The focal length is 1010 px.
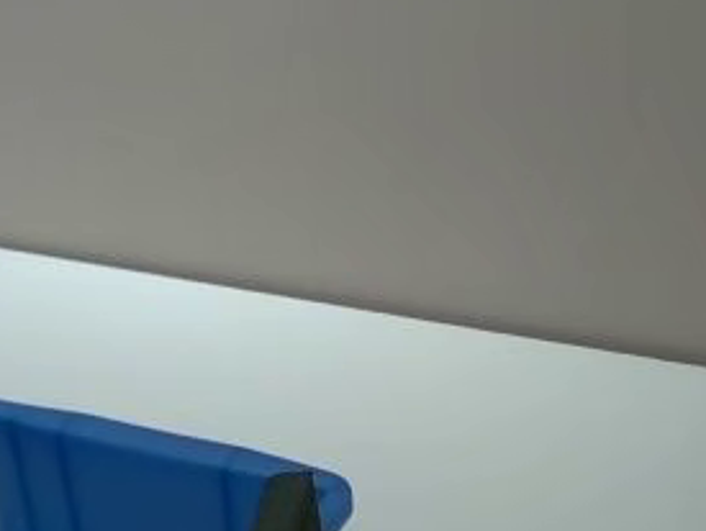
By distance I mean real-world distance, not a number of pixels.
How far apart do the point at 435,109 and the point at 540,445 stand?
197 millimetres

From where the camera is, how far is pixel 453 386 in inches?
21.84

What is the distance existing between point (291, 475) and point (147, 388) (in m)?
0.419

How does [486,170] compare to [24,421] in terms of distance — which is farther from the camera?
[486,170]

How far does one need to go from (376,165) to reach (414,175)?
24mm

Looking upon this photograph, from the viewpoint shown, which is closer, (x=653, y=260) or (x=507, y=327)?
(x=653, y=260)

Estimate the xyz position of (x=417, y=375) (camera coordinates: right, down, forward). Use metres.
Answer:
(0.037, 0.061, 0.565)

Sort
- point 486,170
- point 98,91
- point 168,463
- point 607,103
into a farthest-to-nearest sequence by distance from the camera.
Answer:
point 98,91 > point 486,170 > point 607,103 > point 168,463

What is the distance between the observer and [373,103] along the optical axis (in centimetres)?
58.3

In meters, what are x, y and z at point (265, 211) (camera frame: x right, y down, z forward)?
(-0.053, -0.034, 0.648)

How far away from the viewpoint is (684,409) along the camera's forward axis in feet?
1.705

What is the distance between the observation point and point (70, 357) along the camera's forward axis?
602 mm

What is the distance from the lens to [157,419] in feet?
1.785

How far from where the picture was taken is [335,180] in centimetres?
61.7

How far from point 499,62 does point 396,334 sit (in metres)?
0.172

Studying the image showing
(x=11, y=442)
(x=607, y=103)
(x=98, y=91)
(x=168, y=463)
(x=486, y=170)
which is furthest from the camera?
(x=98, y=91)

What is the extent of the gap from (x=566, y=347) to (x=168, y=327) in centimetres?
23.8

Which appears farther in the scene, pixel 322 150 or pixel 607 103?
pixel 322 150

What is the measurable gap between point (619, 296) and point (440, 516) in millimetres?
186

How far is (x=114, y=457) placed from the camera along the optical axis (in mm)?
410

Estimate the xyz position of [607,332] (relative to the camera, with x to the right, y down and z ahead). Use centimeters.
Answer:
(15.0, 4.0, 58.6)

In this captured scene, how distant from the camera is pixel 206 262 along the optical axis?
683mm

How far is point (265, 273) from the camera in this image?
26.28 inches
